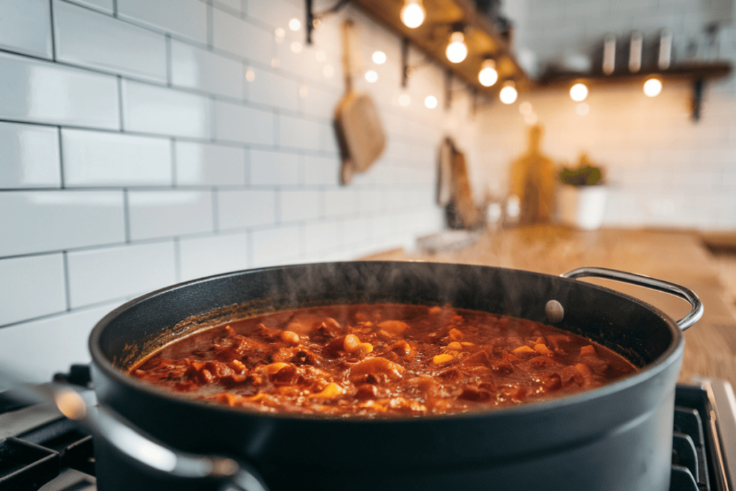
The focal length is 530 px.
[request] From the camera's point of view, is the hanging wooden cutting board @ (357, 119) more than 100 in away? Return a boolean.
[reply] False
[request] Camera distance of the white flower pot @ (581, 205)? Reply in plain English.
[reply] Around 77.7 in.
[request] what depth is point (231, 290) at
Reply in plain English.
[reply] It's roughly 28.6 in from the lens.
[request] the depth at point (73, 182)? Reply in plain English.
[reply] Close to 29.1 in.
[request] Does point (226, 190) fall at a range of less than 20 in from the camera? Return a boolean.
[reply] False
